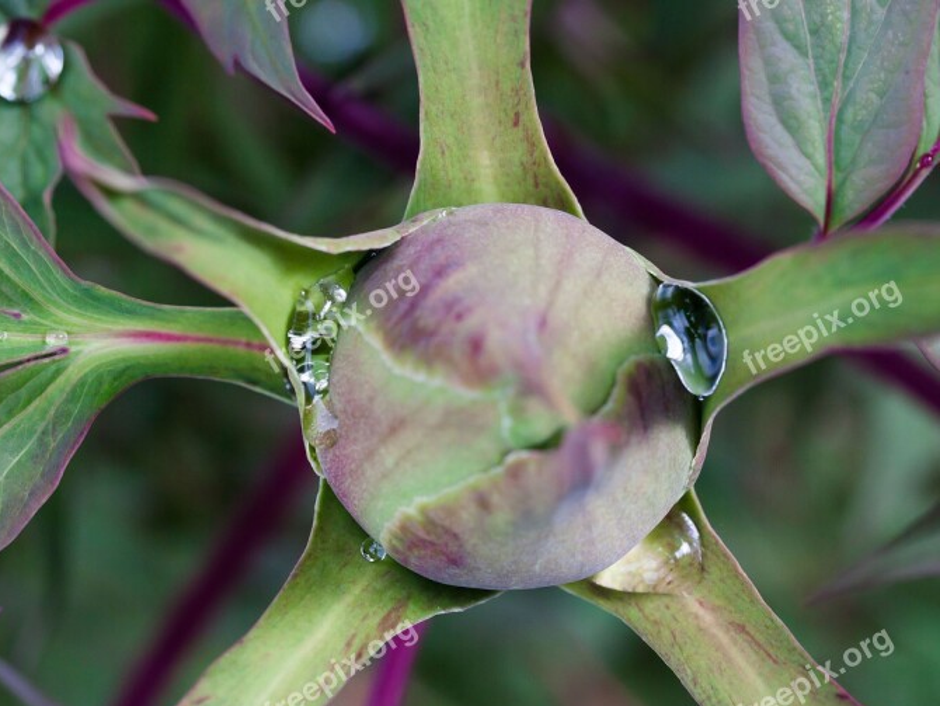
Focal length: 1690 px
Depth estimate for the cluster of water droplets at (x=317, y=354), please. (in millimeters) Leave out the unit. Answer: 131
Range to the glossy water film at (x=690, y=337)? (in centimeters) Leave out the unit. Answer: 12.3
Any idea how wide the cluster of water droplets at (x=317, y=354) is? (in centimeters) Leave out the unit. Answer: 0.3
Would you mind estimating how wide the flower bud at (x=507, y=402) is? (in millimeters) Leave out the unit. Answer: 27
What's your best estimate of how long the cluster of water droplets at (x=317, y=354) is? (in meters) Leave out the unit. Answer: 0.014
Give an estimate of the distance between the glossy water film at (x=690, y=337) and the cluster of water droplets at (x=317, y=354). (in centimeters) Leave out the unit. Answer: 2.9
